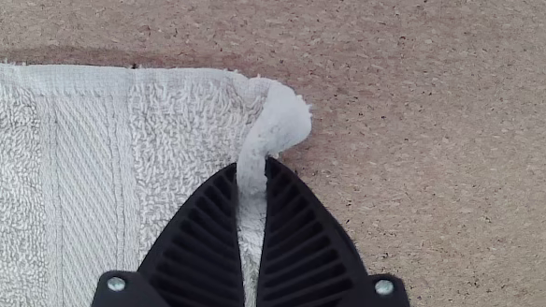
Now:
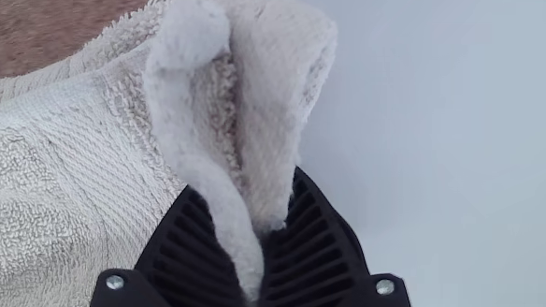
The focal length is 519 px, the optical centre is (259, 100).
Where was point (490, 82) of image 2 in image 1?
out of view
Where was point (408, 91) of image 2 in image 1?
out of view
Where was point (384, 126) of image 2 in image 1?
out of view
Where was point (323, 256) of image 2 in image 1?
on the gripper
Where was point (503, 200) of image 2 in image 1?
out of view
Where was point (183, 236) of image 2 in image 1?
on the gripper
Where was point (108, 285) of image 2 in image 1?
on the gripper
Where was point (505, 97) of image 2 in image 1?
out of view
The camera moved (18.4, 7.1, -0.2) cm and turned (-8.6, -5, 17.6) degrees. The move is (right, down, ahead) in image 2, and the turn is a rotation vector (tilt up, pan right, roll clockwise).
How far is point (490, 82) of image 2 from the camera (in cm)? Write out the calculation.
Same point in image 1: out of view, so can't triangulate
Depth by eye ≈ 13.0 cm
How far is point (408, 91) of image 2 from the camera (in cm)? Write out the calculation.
Same point in image 1: out of view, so can't triangulate
Depth by eye ≈ 13.2 cm
